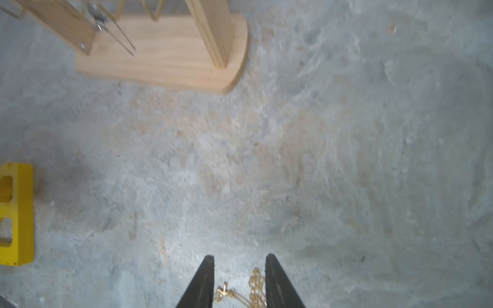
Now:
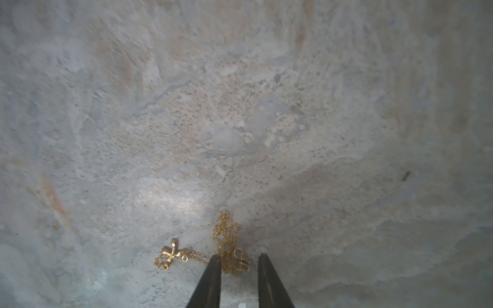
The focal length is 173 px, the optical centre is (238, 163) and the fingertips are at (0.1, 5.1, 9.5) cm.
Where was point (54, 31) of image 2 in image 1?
[186, 167]
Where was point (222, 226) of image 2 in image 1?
[254, 277]
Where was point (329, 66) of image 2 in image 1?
[313, 195]
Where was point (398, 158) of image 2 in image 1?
[356, 247]
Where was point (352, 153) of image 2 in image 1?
[329, 241]
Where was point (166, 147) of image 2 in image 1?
[228, 225]
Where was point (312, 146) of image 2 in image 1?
[307, 234]
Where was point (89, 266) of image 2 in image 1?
[171, 293]
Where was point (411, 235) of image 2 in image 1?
[374, 300]
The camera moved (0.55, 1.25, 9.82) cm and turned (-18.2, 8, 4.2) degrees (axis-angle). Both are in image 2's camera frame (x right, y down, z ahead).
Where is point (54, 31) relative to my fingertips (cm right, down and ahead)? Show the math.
In image 1: (186, 167)
Lens distortion: small
With the camera's turn undone = (186, 167) rotated by (18.2, -8, -4.2) degrees = (154, 114)
Disparity in x = 154 - 54 = 100 px
Pixels from centre = 154 - 238 = -84 px
Depth = (focal length · move right - pixels from centre · move ahead) / disparity = (173 · 0.55 - (-84) · 9.82) / 100 = (95.15 - (-824.88)) / 100 = 920.03 / 100 = 9.2 cm
Right of the camera ≈ -9.8 cm
Down from the camera ≈ -6.6 cm
From the fingertips = (right, down, depth) - fingertips = (-9.8, -6.6, 9.2) - (0.1, 5.1, 9.5) = (-9.9, -11.7, -0.3) cm
Between the fingers? no
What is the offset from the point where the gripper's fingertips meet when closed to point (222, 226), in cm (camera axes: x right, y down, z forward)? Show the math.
In image 1: (254, 277)
Lens distortion: small, but non-square pixels can throw off triangulation
Depth ≈ 10.1 cm
Right of the camera ≈ -1.0 cm
Down from the camera ≈ 3.4 cm
From the fingertips = (right, down, depth) - fingertips = (-1.0, 3.4, 10.1) - (0.1, 5.1, 9.5) = (-1.1, -1.7, 0.6) cm
Between the fingers? maybe
